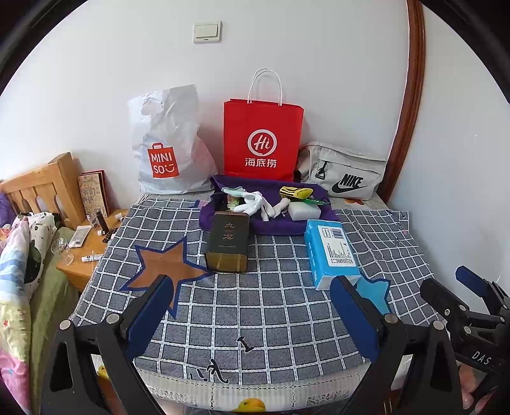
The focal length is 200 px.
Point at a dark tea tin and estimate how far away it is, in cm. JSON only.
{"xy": [228, 243], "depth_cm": 36.3}
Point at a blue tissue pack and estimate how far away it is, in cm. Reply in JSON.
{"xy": [331, 252], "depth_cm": 36.8}
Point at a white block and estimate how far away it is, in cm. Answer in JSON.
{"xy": [304, 211], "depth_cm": 50.4}
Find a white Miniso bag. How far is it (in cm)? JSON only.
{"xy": [169, 144], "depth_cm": 44.0}
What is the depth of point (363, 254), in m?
0.440
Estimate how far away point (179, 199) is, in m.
0.555
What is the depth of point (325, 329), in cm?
29.9
